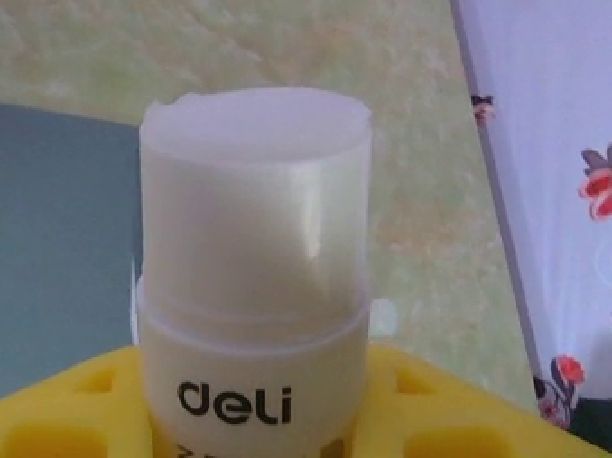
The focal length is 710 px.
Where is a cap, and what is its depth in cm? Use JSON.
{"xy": [253, 175], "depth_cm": 6.1}
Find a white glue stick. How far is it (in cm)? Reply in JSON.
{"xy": [253, 283], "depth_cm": 6.4}
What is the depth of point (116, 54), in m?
0.420
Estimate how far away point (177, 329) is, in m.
0.067
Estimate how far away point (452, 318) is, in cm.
62.5
